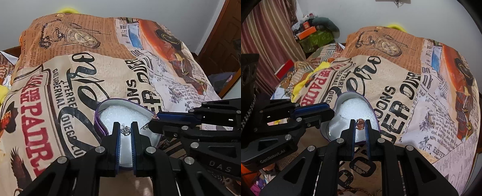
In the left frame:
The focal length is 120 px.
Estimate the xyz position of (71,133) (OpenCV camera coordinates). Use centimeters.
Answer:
(-7.0, 5.1, 16.4)

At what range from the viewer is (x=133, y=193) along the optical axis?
125 mm

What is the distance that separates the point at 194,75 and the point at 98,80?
437mm

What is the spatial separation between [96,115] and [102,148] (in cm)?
8.1

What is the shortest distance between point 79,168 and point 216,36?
89.14 inches

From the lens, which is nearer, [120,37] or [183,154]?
[183,154]

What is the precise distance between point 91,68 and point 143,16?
1.293 m

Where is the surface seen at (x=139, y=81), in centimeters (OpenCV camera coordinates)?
(3.8, -3.3, 24.9)

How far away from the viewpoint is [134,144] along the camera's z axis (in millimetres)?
92

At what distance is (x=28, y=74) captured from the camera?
26.1 centimetres

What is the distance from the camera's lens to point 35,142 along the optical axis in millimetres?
128

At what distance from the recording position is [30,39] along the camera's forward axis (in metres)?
0.302

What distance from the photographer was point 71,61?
27.2 centimetres

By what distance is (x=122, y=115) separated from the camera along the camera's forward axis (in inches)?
7.26

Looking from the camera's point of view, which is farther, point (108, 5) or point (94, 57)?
point (108, 5)

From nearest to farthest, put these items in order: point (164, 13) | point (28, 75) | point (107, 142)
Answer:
point (107, 142)
point (28, 75)
point (164, 13)

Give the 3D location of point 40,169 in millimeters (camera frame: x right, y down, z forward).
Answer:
(-97, 86, 108)

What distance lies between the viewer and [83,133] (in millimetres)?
170

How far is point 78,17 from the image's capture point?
0.466 m

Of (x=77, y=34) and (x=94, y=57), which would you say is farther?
(x=77, y=34)

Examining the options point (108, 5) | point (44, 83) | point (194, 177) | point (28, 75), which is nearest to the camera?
point (194, 177)

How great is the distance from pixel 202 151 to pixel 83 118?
162mm

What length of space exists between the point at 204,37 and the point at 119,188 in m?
2.364
